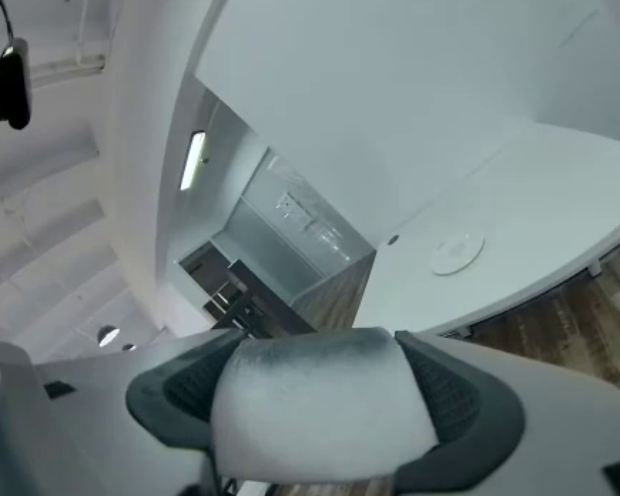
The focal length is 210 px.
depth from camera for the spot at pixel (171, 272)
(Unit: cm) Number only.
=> 377.7
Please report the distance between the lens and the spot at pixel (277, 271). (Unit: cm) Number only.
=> 484.7
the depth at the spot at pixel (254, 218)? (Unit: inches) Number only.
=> 165.6
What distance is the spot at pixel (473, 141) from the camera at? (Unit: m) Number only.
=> 0.607
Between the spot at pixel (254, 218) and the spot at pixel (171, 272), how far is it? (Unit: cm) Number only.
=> 194.1
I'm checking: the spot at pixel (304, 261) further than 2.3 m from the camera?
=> Yes.
